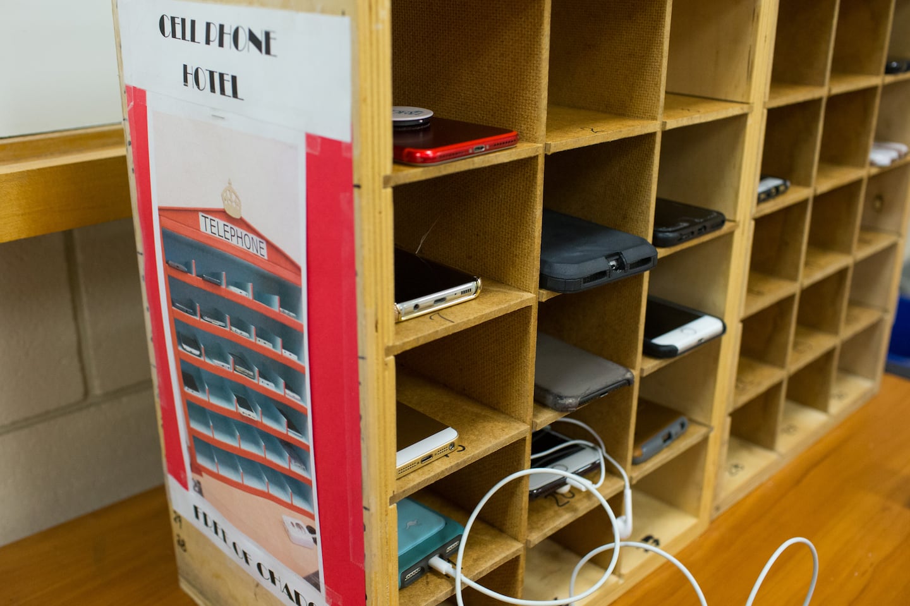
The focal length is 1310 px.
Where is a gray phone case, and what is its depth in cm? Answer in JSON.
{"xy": [573, 375], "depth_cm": 109.3}
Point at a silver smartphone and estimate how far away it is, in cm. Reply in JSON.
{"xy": [428, 285], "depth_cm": 96.5}
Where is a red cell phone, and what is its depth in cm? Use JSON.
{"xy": [448, 141], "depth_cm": 90.7}
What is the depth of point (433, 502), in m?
1.091
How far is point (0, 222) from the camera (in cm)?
104.8
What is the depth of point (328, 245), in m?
0.883
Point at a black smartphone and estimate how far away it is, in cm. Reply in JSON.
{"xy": [588, 253], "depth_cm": 102.3}
